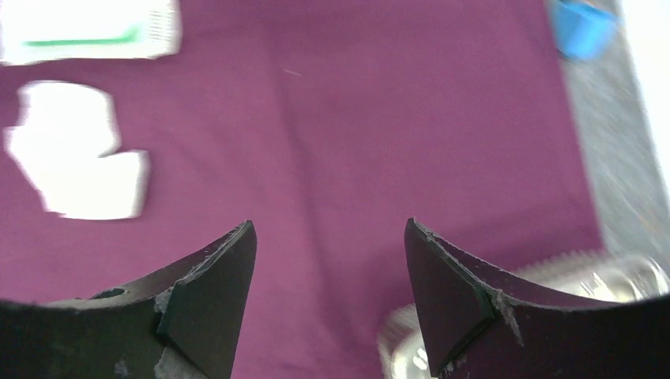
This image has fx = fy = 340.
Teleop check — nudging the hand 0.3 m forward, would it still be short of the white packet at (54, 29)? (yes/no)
No.
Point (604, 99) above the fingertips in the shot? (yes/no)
Yes.
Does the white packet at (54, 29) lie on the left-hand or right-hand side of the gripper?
Should be left.
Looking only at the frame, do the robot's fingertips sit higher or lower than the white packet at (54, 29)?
The robot's fingertips are lower in the frame.
